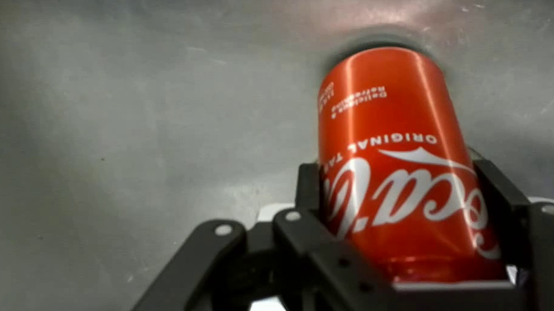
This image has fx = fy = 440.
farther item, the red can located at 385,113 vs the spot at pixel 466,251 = red can located at 385,113
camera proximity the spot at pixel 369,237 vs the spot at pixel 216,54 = spot at pixel 369,237
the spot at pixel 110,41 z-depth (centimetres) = 19.2
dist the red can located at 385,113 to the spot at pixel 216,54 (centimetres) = 8.4
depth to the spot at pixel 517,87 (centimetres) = 18.4
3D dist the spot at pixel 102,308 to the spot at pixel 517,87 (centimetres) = 26.2
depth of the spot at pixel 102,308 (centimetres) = 28.1
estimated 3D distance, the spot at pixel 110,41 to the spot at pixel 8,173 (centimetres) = 6.7
